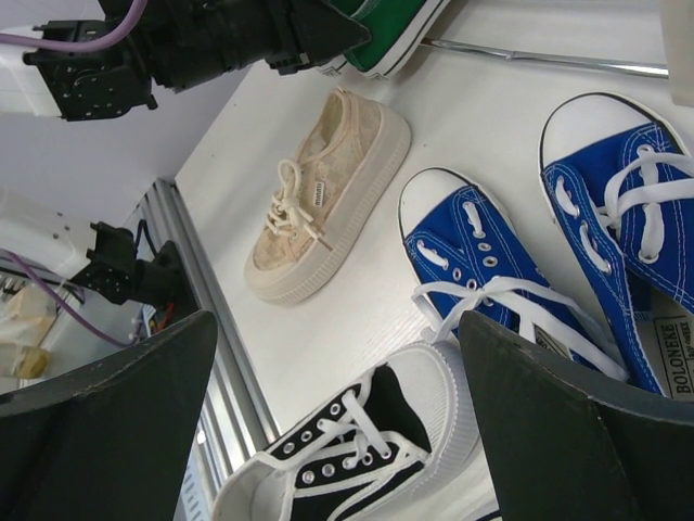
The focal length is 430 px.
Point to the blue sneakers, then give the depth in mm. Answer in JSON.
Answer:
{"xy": [477, 250], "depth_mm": 295}

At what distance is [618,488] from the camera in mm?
65

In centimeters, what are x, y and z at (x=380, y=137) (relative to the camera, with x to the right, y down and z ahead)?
(3.3, -12.6, 42.4)

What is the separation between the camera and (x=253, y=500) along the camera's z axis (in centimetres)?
35.7

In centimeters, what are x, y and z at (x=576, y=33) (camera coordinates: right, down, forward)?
(20.1, -20.2, 36.8)

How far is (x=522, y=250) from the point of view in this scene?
29.5cm

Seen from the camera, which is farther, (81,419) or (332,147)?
(332,147)

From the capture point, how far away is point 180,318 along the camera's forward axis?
61.9cm

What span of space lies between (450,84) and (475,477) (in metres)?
0.369

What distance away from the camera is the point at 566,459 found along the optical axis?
0.079 meters

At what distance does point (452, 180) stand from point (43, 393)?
325 millimetres

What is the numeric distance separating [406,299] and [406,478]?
0.152 m

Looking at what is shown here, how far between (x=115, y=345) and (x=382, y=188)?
1.849 ft

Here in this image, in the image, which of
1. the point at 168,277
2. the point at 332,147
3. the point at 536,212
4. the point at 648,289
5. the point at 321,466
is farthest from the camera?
the point at 168,277

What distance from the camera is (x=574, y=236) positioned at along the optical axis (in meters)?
0.268

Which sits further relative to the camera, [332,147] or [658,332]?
[332,147]

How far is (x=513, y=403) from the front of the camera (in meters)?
0.104

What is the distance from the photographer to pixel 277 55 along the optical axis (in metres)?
0.396

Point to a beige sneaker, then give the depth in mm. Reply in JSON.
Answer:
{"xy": [325, 195], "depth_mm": 425}
